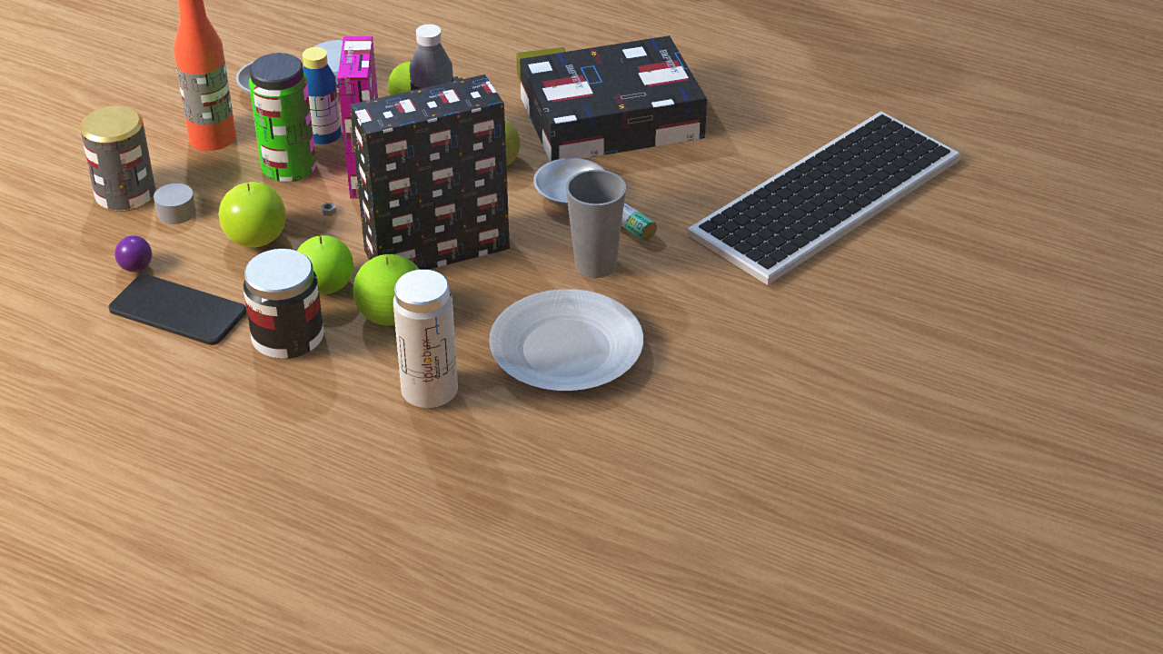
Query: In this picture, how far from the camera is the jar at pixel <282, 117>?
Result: About 2.29 m.
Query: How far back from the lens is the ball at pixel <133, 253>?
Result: About 2.20 m.
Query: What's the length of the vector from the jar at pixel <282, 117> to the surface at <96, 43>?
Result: About 0.46 m.
